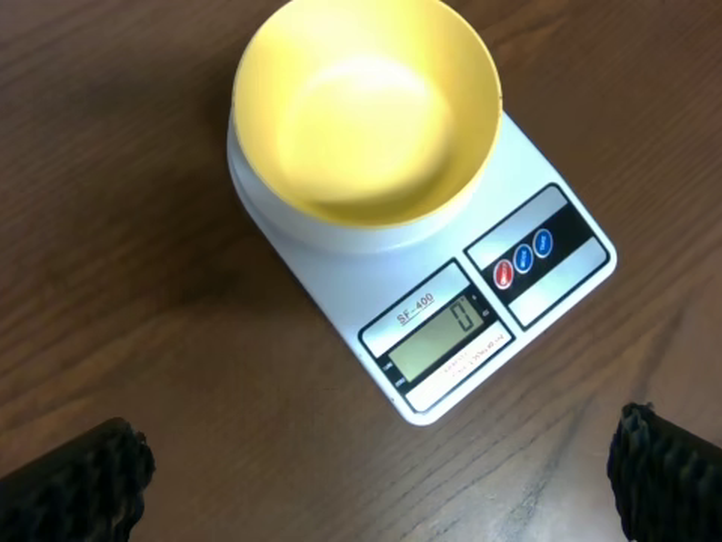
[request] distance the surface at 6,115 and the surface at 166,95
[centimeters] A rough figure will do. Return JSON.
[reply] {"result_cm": 10}
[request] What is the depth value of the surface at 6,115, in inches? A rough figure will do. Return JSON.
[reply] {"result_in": 12}
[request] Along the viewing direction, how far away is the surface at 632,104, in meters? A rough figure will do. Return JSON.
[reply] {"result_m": 0.31}
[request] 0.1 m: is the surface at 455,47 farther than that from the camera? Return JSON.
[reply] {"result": true}
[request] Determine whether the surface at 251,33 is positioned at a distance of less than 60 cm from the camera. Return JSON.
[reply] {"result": true}
